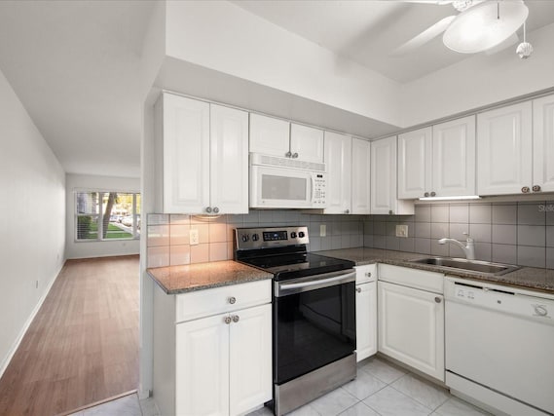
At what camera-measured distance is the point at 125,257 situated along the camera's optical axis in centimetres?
782

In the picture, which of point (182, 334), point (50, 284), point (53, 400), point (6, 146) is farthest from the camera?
point (50, 284)

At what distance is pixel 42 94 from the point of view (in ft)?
8.59

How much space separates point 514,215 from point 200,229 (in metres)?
2.43

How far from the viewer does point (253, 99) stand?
1882 millimetres

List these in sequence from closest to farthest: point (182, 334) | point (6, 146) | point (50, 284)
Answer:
point (182, 334) → point (6, 146) → point (50, 284)

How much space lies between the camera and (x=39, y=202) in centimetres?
389

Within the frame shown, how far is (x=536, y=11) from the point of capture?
1679 millimetres

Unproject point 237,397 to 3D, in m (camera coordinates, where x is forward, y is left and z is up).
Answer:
(1.62, 0.24, -1.13)

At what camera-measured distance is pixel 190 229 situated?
2086 millimetres

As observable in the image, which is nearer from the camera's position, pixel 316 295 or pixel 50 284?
pixel 316 295

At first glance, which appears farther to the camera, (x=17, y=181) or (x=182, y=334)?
(x=17, y=181)

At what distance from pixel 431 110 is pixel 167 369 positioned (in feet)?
8.91

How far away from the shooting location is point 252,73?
1.61 m

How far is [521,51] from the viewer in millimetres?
1281

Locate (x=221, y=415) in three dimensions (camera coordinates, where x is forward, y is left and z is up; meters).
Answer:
(1.57, 0.32, -1.20)

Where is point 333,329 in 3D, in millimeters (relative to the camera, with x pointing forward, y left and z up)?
(2037, -409, -894)

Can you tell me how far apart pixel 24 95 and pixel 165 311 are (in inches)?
108

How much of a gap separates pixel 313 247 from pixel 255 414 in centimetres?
149

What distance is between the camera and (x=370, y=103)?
227cm

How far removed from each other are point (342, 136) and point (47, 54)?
8.10 ft

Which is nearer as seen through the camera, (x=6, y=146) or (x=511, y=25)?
(x=511, y=25)

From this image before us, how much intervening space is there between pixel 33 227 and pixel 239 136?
3.38 meters
